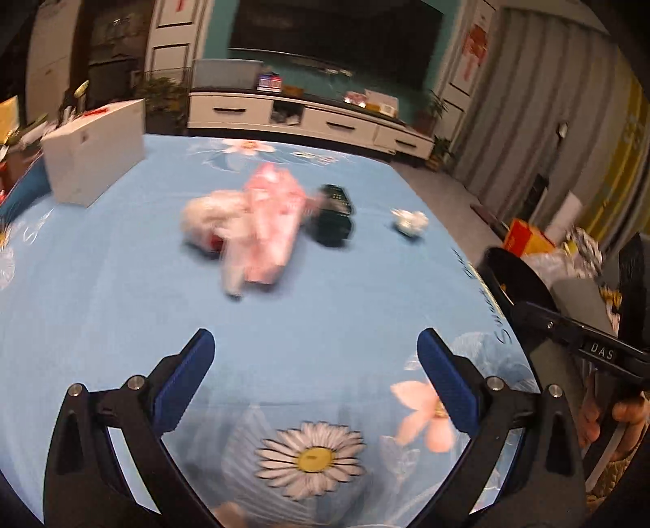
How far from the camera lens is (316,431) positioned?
14.3 centimetres

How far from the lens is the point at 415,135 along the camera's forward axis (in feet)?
6.003

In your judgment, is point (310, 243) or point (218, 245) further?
point (310, 243)

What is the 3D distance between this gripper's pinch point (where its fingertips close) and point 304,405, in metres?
0.073

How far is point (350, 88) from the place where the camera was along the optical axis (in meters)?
1.708

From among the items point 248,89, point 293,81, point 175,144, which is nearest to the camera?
point 175,144

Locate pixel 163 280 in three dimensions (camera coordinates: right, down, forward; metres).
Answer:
(-0.140, 0.018, 0.200)

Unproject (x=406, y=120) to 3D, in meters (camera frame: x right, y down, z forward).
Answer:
(0.870, -1.328, 1.980)

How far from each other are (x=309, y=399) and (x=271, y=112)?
180.1cm

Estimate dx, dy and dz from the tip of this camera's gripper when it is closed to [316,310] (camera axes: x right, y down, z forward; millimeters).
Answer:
(1, 9, 90)

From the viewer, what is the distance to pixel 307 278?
0.245 metres

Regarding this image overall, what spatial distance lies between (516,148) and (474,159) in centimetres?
54.2

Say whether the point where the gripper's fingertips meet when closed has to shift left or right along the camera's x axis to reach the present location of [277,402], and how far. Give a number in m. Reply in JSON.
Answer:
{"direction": "left", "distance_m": 0.026}

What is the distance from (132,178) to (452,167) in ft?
9.443

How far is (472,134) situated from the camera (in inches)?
78.32

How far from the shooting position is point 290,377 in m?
0.170

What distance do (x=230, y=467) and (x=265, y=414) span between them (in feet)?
0.153

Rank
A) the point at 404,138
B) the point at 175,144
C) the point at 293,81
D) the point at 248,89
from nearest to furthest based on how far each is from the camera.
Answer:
the point at 175,144, the point at 248,89, the point at 293,81, the point at 404,138

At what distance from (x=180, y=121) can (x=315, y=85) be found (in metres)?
1.086

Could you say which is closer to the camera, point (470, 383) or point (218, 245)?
point (470, 383)

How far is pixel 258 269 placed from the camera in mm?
201

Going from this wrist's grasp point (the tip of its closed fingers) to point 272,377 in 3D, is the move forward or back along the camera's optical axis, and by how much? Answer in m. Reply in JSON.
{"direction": "forward", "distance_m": 0.036}

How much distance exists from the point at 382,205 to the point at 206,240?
290mm

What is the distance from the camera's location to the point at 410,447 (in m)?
0.142

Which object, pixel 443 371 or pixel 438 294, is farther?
pixel 438 294

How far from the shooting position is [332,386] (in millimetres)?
172

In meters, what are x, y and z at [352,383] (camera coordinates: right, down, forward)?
(0.029, 0.095, 0.176)
